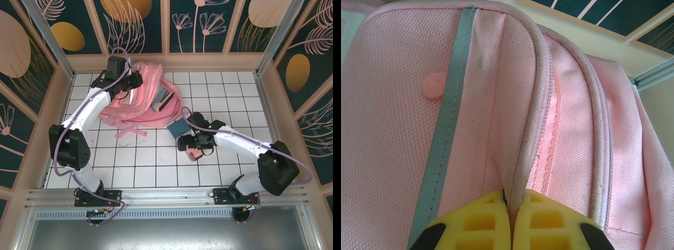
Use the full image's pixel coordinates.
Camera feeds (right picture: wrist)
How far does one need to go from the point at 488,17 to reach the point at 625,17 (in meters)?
0.46

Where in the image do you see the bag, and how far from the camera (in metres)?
(520, 157), 0.080 metres

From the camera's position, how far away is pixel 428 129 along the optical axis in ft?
0.34

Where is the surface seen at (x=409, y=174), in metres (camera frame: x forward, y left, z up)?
(0.103, 0.049, -0.024)

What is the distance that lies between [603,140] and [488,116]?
0.218 ft

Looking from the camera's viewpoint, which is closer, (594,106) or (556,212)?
(556,212)

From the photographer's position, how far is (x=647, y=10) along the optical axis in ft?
1.39

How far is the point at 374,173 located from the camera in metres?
0.10

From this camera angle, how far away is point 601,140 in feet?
0.38

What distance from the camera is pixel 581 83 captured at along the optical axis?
12.3 cm

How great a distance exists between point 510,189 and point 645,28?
576 mm

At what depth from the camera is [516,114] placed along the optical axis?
0.285 feet

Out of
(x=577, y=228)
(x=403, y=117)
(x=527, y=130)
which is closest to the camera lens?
(x=577, y=228)

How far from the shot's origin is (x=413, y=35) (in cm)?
11.2

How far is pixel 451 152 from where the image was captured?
0.339 ft

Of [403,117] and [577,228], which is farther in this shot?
[403,117]

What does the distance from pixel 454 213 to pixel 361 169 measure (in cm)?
6.6

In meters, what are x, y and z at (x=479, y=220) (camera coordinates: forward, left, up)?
(0.070, 0.009, -0.032)
